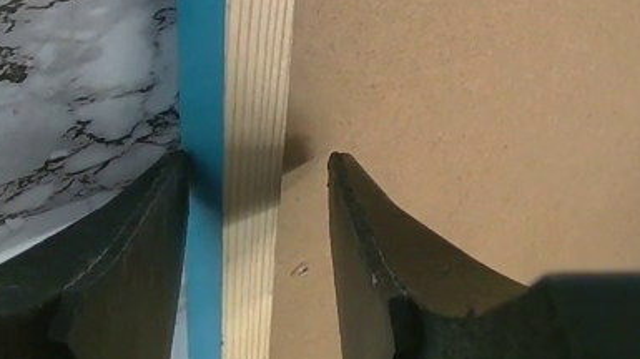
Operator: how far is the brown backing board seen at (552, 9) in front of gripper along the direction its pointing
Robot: About 5.2 centimetres.
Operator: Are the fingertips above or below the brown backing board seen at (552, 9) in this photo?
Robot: Below.
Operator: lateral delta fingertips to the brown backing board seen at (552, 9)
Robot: Right 8.2 centimetres.
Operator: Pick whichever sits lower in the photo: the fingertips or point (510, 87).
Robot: The fingertips.
